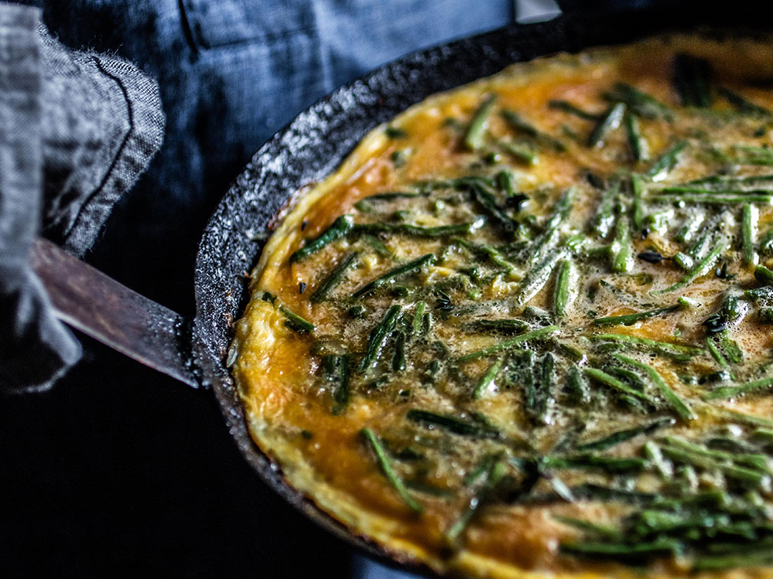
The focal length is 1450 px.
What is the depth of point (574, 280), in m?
0.432
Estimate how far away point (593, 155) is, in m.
0.481
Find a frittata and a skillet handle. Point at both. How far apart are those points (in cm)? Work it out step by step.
Frittata: at (678, 329), depth ≈ 41.4 cm
Skillet handle: at (115, 313), depth ≈ 37.7 cm
Offset in the image plane ≈ 14.9 cm
Depth offset = 41.4 - 37.7 = 3.7 cm
Total distance = √(offset in the image plane² + depth offset²) = √(14.9² + 3.7²) = 15.4 cm
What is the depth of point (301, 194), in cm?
46.7
